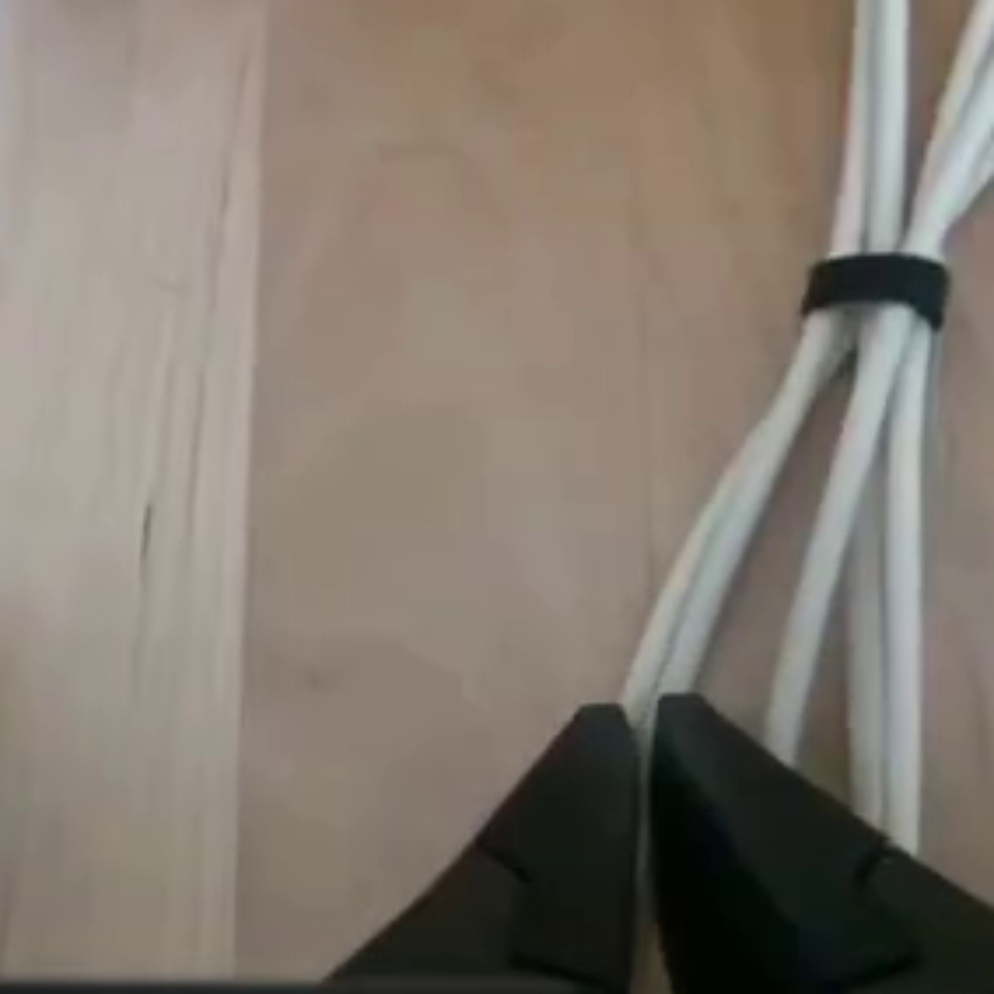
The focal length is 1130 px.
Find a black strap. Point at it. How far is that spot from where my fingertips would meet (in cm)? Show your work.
Where the fingertips would meet: at (631, 746), depth ≈ 10.9 cm
Black strap: at (880, 288), depth ≈ 11.5 cm
Ahead = object depth - fingertip depth = 11.5 - 10.9 = 0.6 cm
Right of the fingertips ≈ 2.6 cm
Down from the fingertips ≈ -4.6 cm
Total distance = sqrt(ahead^2 + right^2 + down^2) = sqrt(0.6^2 + 2.6^2 + (-4.6)^2) = 5.3 cm
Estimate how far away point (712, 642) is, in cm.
11.8
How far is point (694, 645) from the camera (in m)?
0.115
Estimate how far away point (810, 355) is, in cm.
11.8
